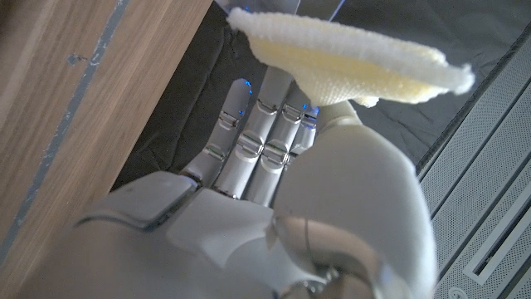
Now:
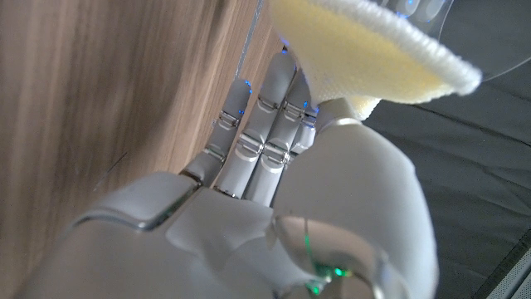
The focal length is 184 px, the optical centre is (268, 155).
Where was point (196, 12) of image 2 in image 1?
out of view
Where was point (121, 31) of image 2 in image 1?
out of view
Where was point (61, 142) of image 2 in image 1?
out of view
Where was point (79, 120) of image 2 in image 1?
out of view
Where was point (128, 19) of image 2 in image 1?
out of view
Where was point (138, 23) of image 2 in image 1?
out of view
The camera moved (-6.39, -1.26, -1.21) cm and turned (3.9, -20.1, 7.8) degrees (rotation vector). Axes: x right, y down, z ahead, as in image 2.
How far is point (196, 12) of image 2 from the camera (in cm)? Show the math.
Same point in image 1: out of view, so can't triangulate
Depth by eye ≈ 18.6 cm
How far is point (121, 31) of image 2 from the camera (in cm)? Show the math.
Same point in image 1: out of view, so can't triangulate
Depth by eye ≈ 12.9 cm
